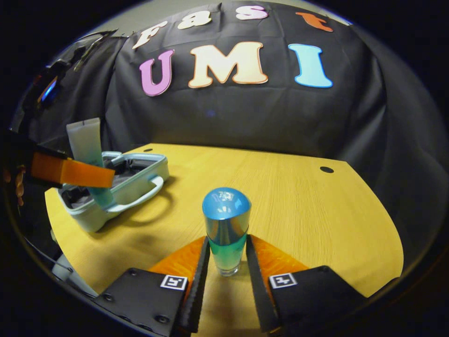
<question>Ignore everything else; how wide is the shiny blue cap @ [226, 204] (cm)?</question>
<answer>Something like 3.2 cm.</answer>
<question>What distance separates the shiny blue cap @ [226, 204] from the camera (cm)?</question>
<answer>9.8 cm, roughly.</answer>
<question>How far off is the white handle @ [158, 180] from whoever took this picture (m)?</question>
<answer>About 0.347 m from the camera.</answer>
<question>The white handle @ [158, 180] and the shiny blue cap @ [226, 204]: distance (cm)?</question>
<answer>Just about 30.3 cm.</answer>
